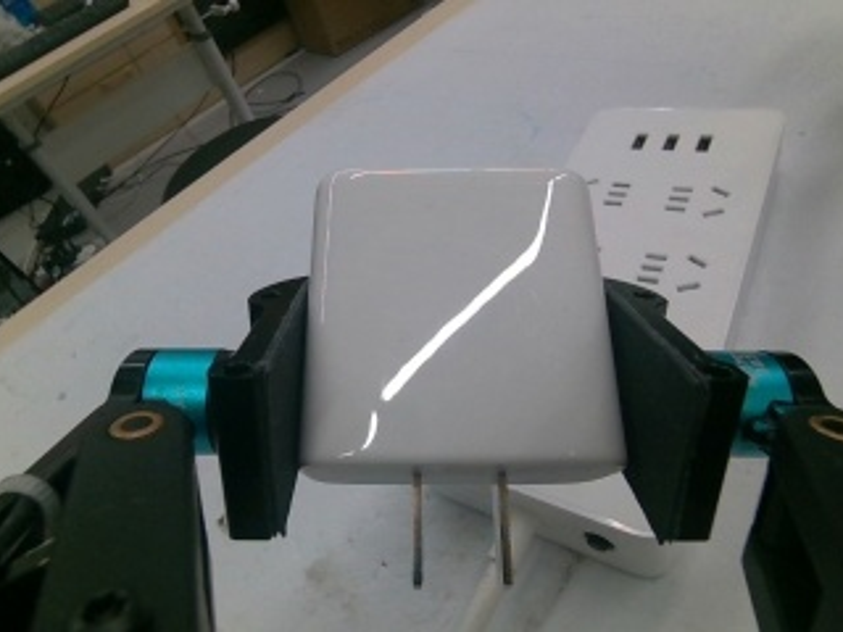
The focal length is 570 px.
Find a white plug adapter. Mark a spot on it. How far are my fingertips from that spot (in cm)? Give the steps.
Where the fingertips would meet: at (453, 347), depth ≈ 11.2 cm
White plug adapter: at (464, 388), depth ≈ 8.7 cm
Ahead = object depth - fingertip depth = 8.7 - 11.2 = -2.5 cm
Right of the fingertips ≈ -0.1 cm
Down from the fingertips ≈ 0.5 cm
Straight-line distance = sqrt(ahead^2 + right^2 + down^2) = sqrt((-2.5)^2 + (-0.1)^2 + 0.5^2) = 2.6 cm
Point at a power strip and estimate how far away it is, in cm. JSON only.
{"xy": [673, 164], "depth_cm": 25.1}
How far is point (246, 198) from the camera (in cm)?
41.2
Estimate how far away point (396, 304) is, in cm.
9.2
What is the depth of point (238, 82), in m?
2.488
